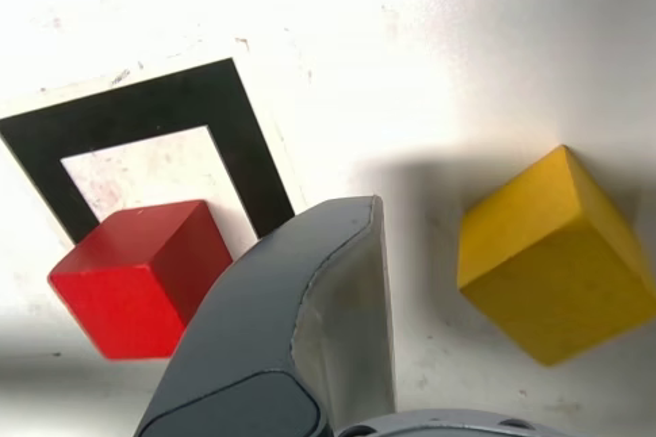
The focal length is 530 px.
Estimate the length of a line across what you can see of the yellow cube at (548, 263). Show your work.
Actual size ≈ 5.5 cm
Edges: (496, 191), (605, 341)
Size in pixels = √((605 − 496)² + (341 − 191)²) = 185 px
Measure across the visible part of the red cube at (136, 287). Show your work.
Actual size ≈ 5.8 cm
Edges: (87, 333), (212, 218)
Size in pixels = √((212 − 87)² + (333 − 218)²) = 170 px
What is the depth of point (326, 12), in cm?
14.8
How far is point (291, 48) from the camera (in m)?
0.15
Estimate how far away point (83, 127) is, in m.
0.18
